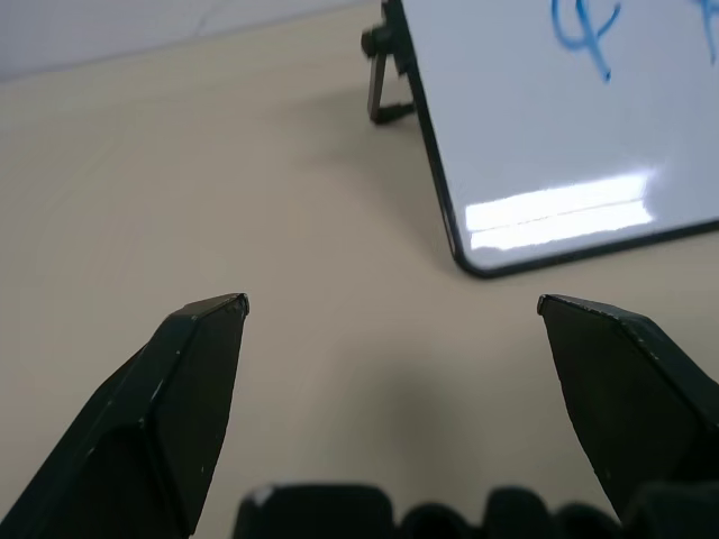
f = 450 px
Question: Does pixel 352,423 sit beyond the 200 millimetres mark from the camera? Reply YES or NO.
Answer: NO.

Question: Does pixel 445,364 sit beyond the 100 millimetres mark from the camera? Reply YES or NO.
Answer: YES.

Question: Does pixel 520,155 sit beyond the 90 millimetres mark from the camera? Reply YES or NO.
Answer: YES.

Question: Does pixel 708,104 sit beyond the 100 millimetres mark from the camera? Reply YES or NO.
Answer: YES.

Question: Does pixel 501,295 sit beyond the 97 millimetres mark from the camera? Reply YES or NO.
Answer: YES.

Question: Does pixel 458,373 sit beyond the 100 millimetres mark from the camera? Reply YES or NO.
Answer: YES.

